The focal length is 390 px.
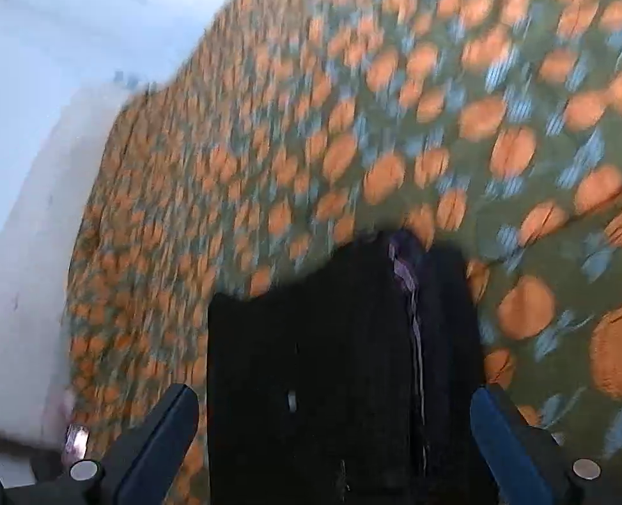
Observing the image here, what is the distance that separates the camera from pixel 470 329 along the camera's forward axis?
0.713 ft

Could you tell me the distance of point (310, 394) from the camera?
0.827ft

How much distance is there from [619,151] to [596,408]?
151 mm

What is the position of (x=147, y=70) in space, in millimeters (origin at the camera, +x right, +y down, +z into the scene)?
(-1111, -1246, 2311)

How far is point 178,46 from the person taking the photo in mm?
2225

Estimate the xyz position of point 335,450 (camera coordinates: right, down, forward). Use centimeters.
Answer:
(1.4, 12.2, 22.1)

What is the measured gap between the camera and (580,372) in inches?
5.86

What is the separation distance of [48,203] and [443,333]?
1529 mm

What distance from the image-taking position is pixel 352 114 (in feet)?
1.414

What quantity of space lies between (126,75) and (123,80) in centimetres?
7.2

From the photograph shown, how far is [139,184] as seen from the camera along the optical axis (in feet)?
4.135

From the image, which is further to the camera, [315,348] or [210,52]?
[210,52]

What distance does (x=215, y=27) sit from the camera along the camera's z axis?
144.1 cm

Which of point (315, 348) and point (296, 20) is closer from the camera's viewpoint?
point (315, 348)

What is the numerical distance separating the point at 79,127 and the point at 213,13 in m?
1.137

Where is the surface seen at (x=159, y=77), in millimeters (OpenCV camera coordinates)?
(-1052, -1224, 2393)

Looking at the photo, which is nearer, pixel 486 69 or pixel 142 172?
pixel 486 69

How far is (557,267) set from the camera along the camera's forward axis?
18.9 cm

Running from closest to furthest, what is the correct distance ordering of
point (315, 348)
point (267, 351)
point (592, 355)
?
point (592, 355) → point (315, 348) → point (267, 351)

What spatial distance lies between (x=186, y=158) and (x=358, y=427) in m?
0.947

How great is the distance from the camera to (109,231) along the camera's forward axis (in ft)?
3.741

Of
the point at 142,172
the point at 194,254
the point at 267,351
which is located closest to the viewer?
the point at 267,351

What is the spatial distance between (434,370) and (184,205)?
0.782 metres
